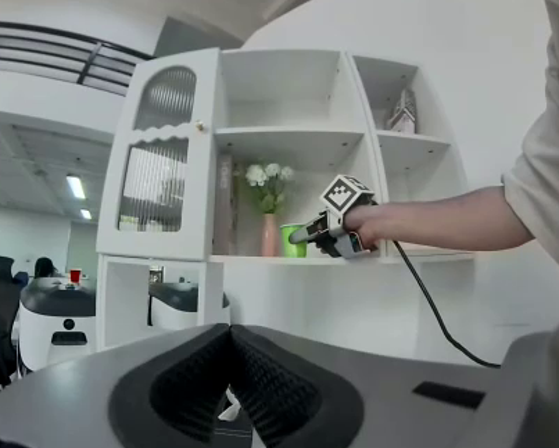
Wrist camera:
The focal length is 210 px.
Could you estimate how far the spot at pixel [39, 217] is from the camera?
around 8.3 ft
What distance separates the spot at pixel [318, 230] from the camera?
around 1.5 ft
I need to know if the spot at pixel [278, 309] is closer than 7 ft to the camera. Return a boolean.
true
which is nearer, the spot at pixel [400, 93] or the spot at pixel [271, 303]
the spot at pixel [400, 93]
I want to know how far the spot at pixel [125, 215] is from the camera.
around 1.4 ft
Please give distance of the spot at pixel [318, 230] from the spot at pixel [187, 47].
around 12.4 ft
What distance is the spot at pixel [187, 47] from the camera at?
around 8.2 ft
